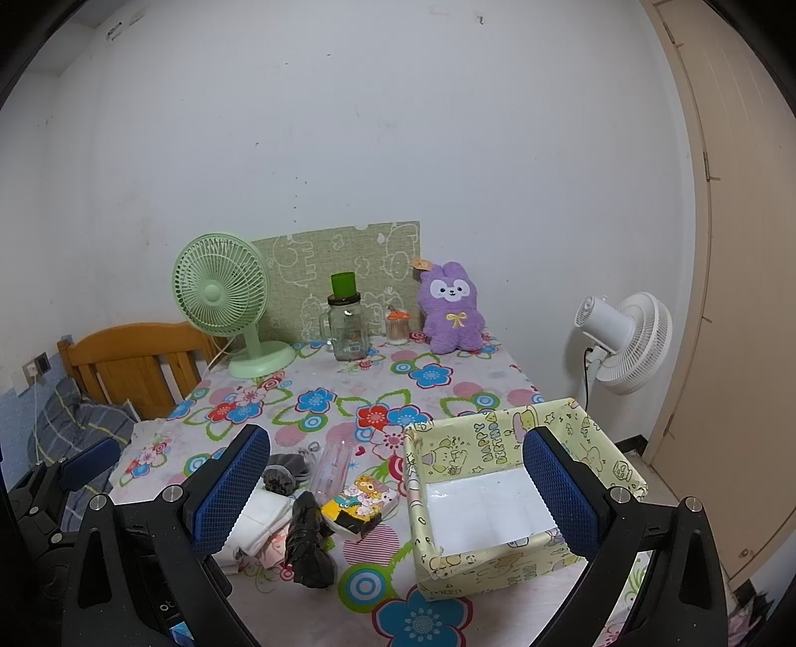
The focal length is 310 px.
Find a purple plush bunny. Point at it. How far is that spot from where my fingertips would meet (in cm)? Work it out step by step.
Where the fingertips would meet: at (398, 426), depth ≈ 12.9 cm
Purple plush bunny: at (446, 297), depth ≈ 66.0 cm
Forward = object depth - fingertip depth = 66.0 - 12.9 = 53.1 cm
Right of the fingertips ≈ 11.0 cm
Down from the fingertips ≈ -13.2 cm
Distance = sqrt(forward^2 + right^2 + down^2) = sqrt(53.1^2 + 11.0^2 + (-13.2)^2) = 55.8 cm
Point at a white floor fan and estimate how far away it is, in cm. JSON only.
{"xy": [631, 333], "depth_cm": 61.0}
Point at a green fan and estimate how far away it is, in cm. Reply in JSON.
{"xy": [219, 281], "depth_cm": 49.7}
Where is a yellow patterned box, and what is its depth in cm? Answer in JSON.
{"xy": [482, 443], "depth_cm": 30.3}
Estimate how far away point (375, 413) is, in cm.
48.0
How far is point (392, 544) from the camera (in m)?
0.263
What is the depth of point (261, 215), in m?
0.665
